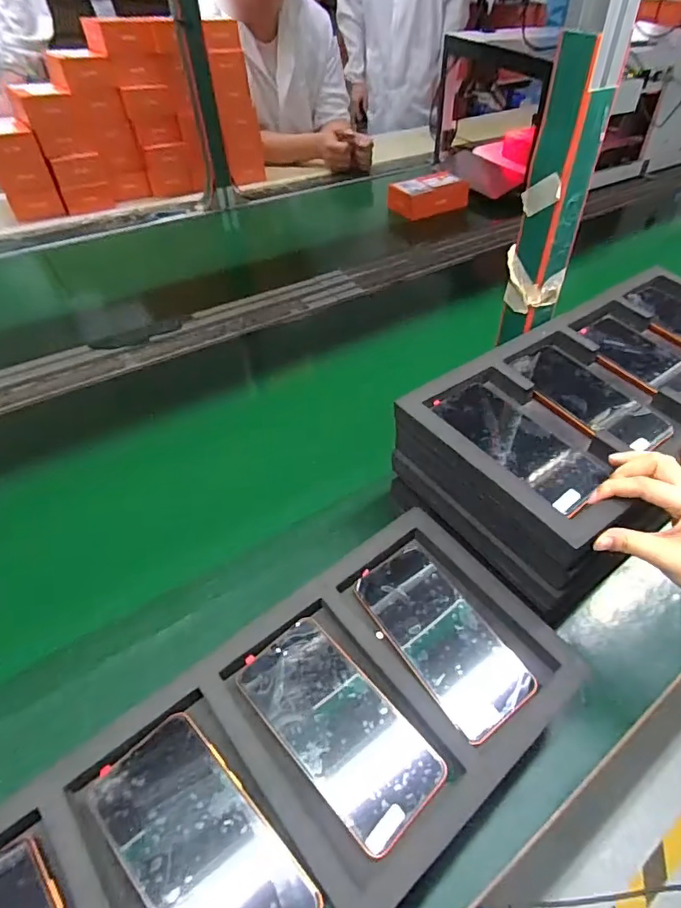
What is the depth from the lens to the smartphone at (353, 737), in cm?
40.3
